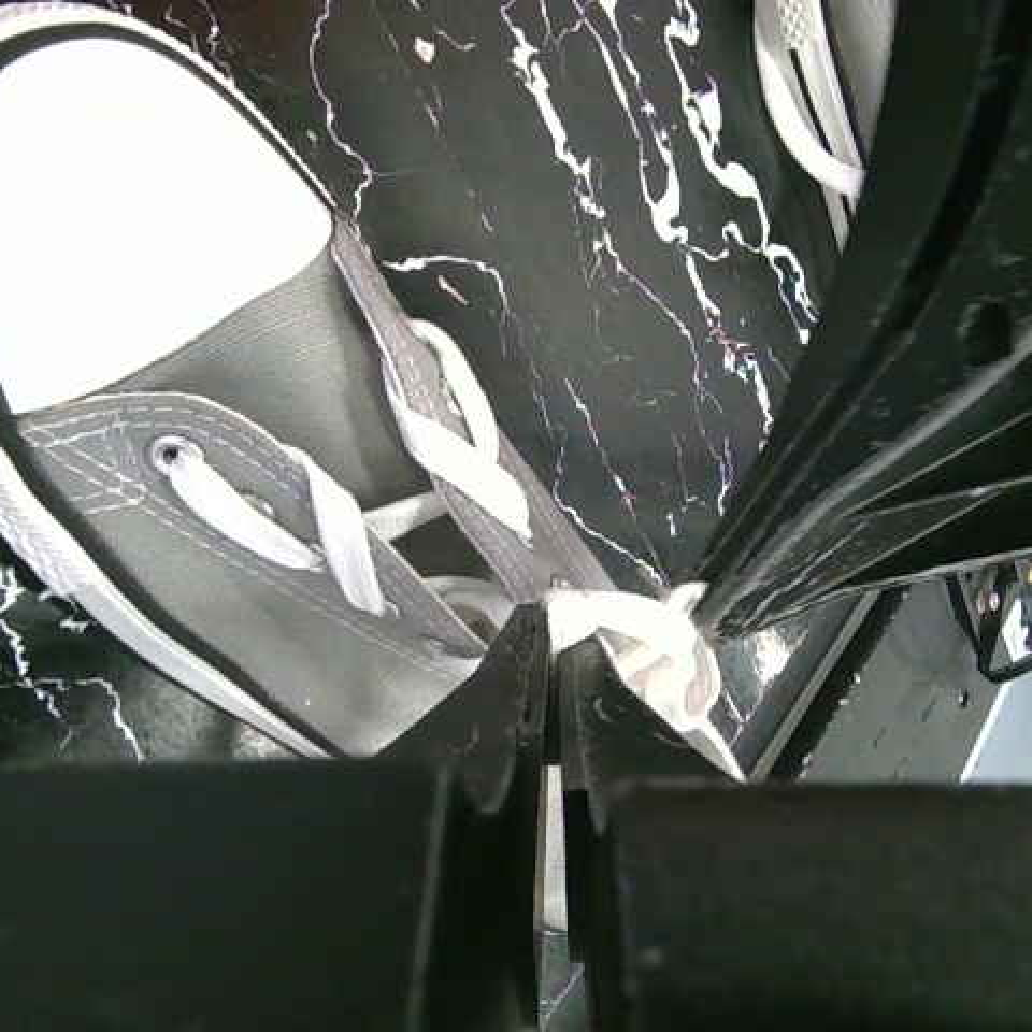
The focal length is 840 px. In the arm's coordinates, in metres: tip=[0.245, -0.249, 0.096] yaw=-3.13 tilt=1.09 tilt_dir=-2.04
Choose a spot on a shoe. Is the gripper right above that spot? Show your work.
Shoe: at (177, 388)
Spot straight below the gripper: (468, 621)
Gap right in the image ≈ -0.053 m
Gap up in the image ≈ 0.043 m
Image right, in the arm's axes = (cos(yaw), sin(yaw)) = (cos(-3.13), sin(-3.13)) = (-1.000, -0.012)
Image up, in the arm's axes = (-sin(yaw), cos(yaw)) = (0.012, -1.000)
Move = gap right · image right + gap up · image up = -0.053 · (-1.000, -0.012) + 0.043 · (0.012, -1.000) = (0.054, -0.042) m
New position = tip + move = (0.245, -0.249) + (0.054, -0.042) = (0.299, -0.291) m
Distance to move = √(0.054² + (-0.042)²) = 0.068 m
Lined up (within 0.02 m)? 0.068 ≥ 0.02, so no
